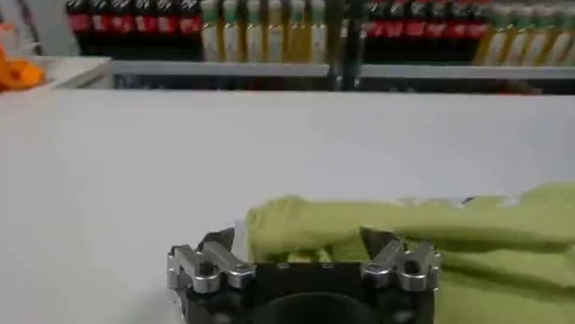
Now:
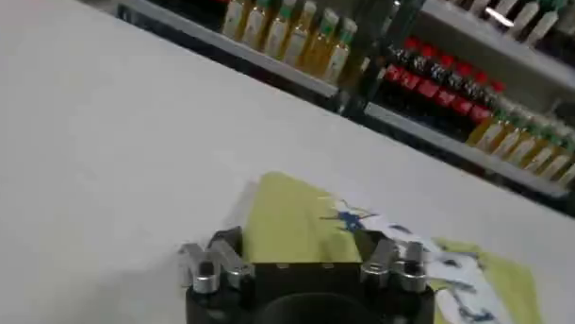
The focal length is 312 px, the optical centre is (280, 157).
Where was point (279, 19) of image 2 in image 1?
[251, 26]
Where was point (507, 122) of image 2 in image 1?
[509, 26]
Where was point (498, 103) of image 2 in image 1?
[491, 12]
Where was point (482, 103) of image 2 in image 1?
[474, 19]
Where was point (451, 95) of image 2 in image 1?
[439, 25]
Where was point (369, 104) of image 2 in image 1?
[363, 67]
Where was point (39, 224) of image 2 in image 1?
[116, 269]
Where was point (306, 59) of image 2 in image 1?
[290, 51]
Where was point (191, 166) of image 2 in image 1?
[213, 187]
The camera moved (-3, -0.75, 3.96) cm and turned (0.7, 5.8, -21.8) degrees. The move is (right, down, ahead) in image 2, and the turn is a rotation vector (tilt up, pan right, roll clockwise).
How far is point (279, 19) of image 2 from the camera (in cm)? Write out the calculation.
Same point in image 1: (251, 26)
Lens distortion: small
With the camera's turn undone = (251, 26) rotated by (-0.7, -5.8, 21.8) degrees = (270, 22)
Disparity in x = 270 - 279 = -9 px, too small to triangulate
Depth: about 97.2 cm
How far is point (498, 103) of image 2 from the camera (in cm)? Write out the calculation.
Same point in image 1: (491, 12)
Lens distortion: small
With the camera's turn undone = (491, 12) rotated by (-0.7, -5.8, 21.8) degrees = (482, 103)
Disparity in x = 482 - 498 = -16 px
Pixels from centre = 482 - 280 = 202 px
Depth = (focal length * move right - pixels from centre * move ahead) / disparity = (312 * (-3) - 202 * 3.96) / (-16) = (-936 - 799.92) / (-16) = -1735.92 / (-16) = 108.5 cm
